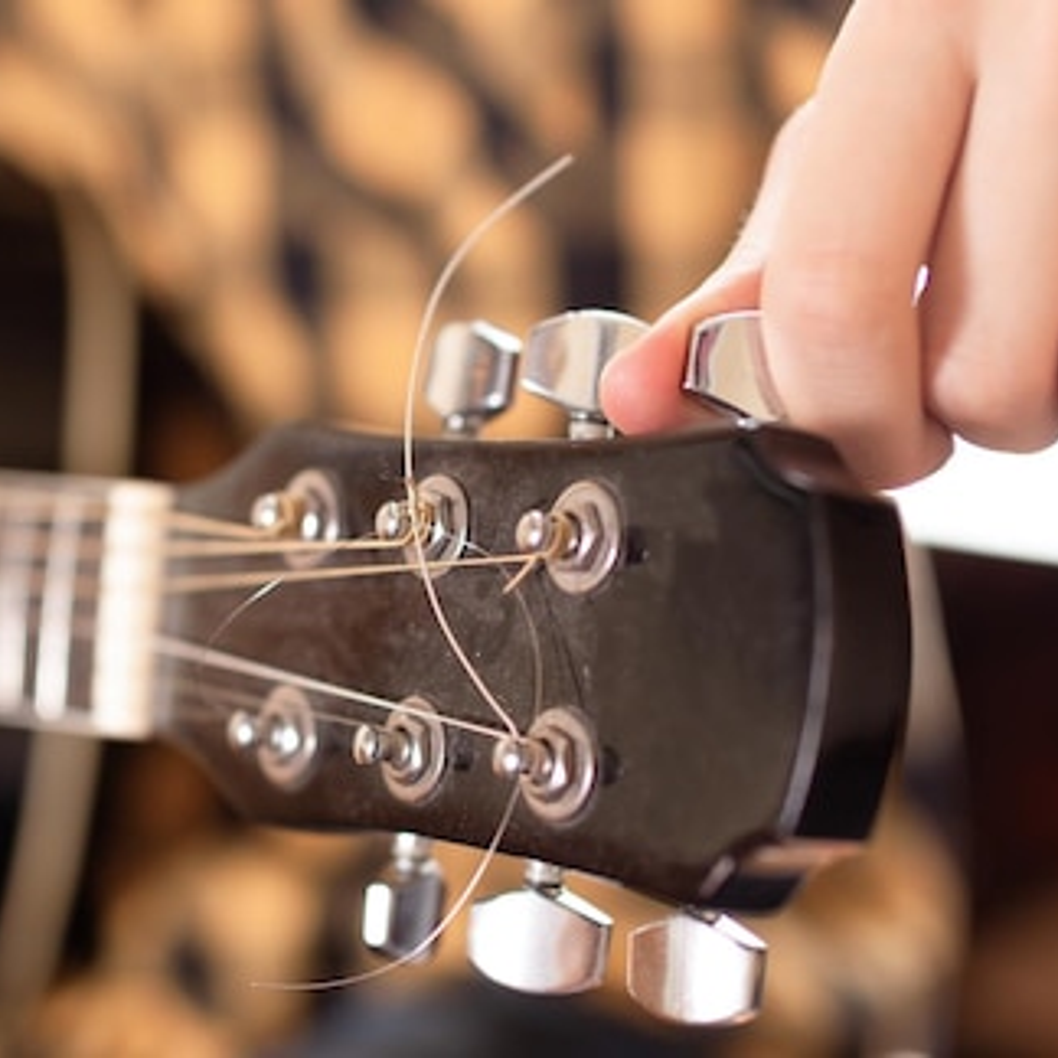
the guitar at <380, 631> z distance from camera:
67.5 cm
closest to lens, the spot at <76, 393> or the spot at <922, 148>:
The spot at <922, 148>
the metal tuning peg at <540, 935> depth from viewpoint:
62.7 cm
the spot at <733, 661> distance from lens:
57.6 cm
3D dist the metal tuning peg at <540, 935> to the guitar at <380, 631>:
8.7 cm
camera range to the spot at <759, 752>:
56.8 cm
